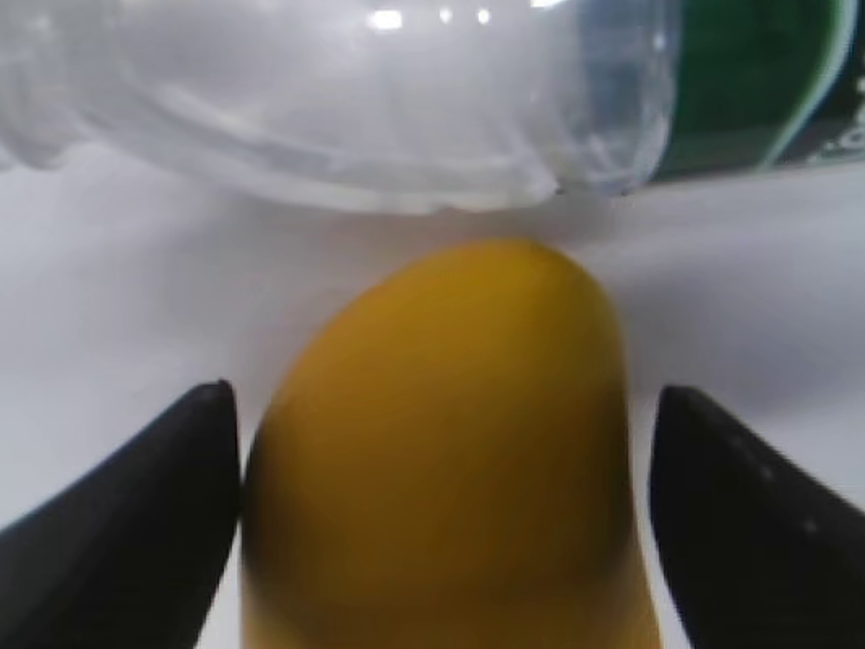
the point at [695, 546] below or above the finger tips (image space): Below.
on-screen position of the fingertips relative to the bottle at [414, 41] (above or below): Below.
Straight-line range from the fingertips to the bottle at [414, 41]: 67 mm.
